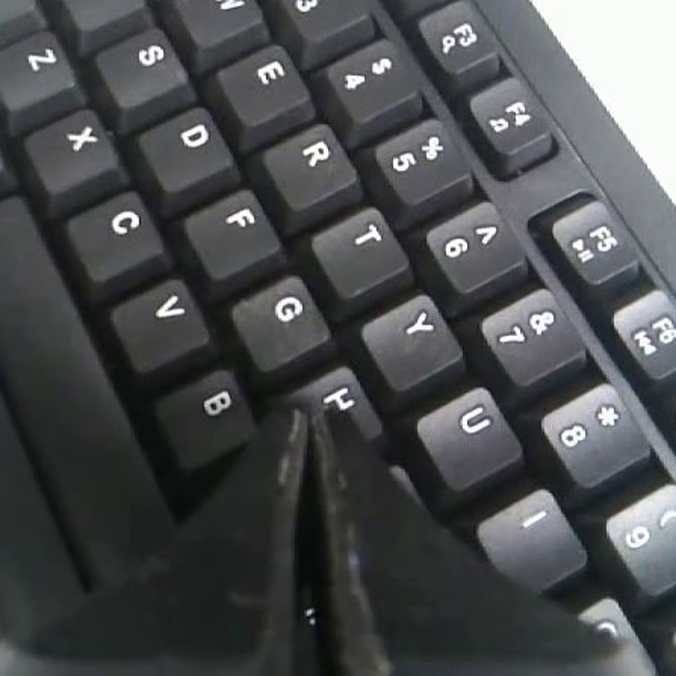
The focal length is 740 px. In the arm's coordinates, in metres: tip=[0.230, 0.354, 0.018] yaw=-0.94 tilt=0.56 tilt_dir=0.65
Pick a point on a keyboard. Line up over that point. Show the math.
Keyboard: at (150, 203)
Spot straight below the gripper: (307, 499)
Error right in the picture ≈ -0.030 m
Error up in the picture ≈ 0.053 m
Picture right, in the arm's axes = (cos(yaw), sin(yaw)) = (cos(-0.94), sin(-0.94)) = (0.590, -0.808)
Picture up, in the arm's axes = (-sin(yaw), cos(yaw)) = (0.808, 0.590)
Move = error right × picture right + error up × picture up = -0.030 × (0.590, -0.808) + 0.053 × (0.808, 0.590) = (0.025, 0.056) m
Goal = tip + move = (0.230, 0.354) + (0.025, 0.056) = (0.255, 0.410) m
Length of the move = √(0.025² + 0.056²) = 0.061 m
Lined up already (within 0.02 m)? 0.061 ≥ 0.02, so no
